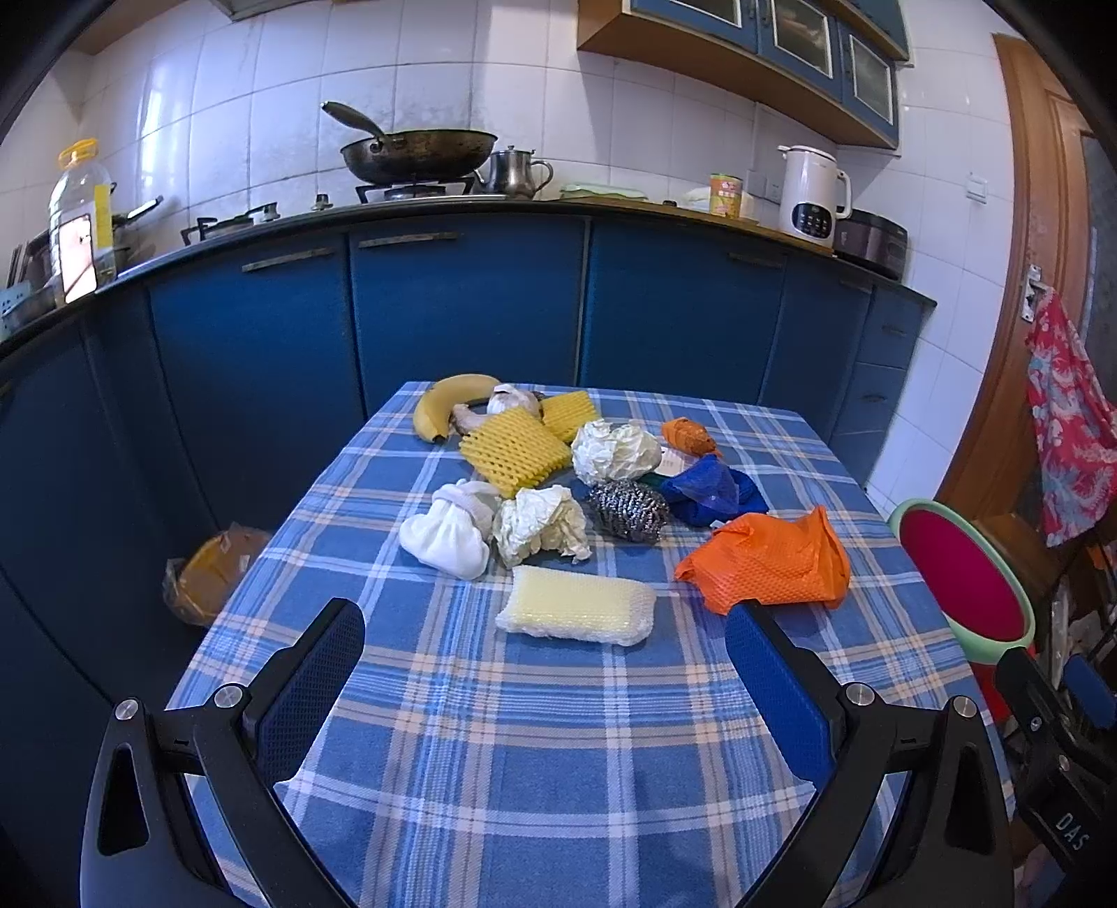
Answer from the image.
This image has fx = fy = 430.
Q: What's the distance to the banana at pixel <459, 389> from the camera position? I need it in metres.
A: 0.47
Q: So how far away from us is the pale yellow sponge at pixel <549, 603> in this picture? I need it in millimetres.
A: 234
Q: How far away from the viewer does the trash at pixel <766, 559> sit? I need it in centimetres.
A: 23
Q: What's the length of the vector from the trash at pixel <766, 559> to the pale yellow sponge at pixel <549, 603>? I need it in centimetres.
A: 13
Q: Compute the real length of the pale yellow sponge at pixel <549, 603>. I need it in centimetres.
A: 8
